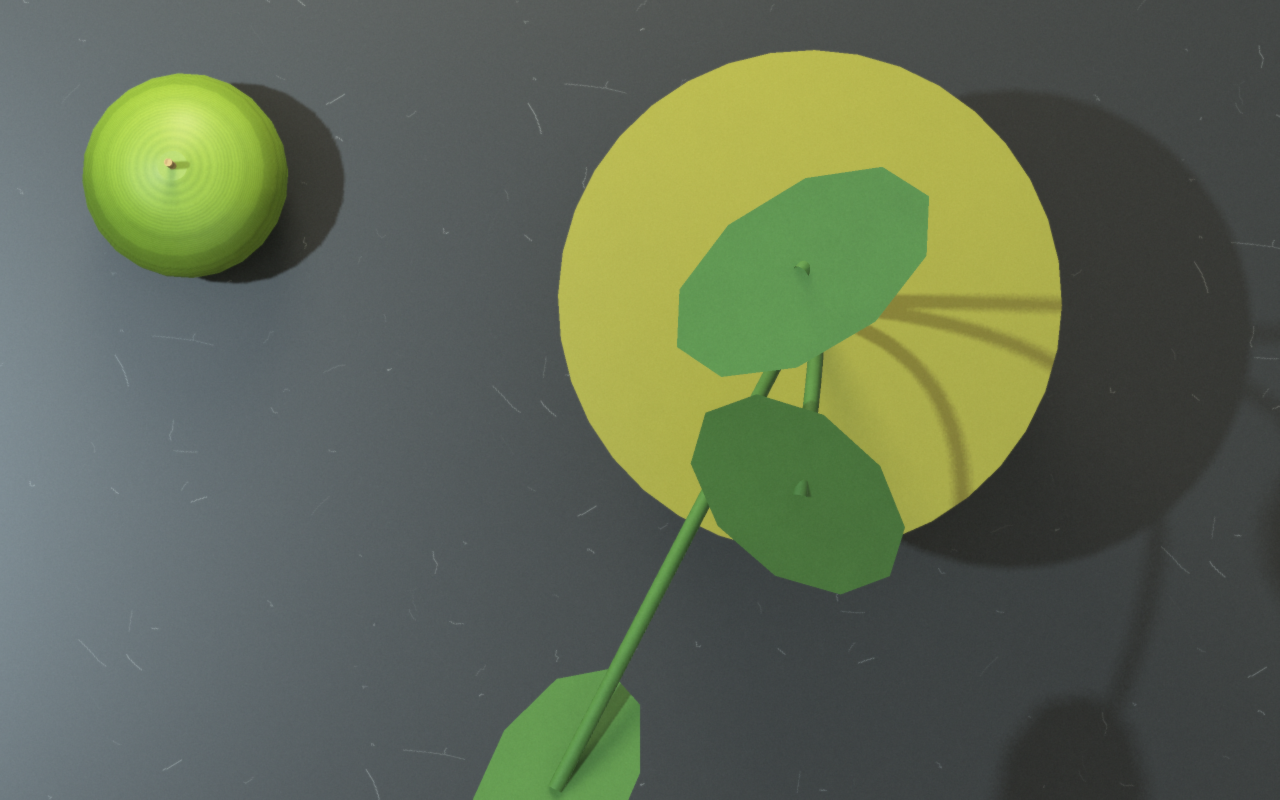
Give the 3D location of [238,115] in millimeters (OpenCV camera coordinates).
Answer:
(-128, -91, 1178)

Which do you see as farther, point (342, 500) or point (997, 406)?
point (342, 500)

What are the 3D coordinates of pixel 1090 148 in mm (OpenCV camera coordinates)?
(150, -84, 1225)

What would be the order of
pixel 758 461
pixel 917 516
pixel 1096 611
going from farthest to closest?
pixel 1096 611
pixel 917 516
pixel 758 461

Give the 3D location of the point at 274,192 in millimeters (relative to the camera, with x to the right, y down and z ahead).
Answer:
(-118, -67, 1185)

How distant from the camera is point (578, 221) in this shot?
3.580ft

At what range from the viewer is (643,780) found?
1.217 metres

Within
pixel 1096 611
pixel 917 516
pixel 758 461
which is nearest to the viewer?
pixel 758 461

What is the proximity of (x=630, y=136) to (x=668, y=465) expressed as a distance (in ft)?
0.322

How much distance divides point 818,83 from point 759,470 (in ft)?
0.735

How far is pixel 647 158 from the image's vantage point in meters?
1.092

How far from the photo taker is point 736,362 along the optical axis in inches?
33.37

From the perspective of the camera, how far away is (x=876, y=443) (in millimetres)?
1087

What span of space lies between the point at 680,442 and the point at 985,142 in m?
0.127

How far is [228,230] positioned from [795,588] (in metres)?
0.221

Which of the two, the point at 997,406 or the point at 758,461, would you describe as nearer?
the point at 758,461

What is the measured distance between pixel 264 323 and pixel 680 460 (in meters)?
0.199

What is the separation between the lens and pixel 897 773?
47.87 inches

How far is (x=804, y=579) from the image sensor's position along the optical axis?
0.914 m

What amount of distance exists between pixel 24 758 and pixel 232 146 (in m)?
0.218

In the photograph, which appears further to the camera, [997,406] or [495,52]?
[495,52]

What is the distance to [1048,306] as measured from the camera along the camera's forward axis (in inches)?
42.85

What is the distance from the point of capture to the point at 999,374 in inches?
42.82
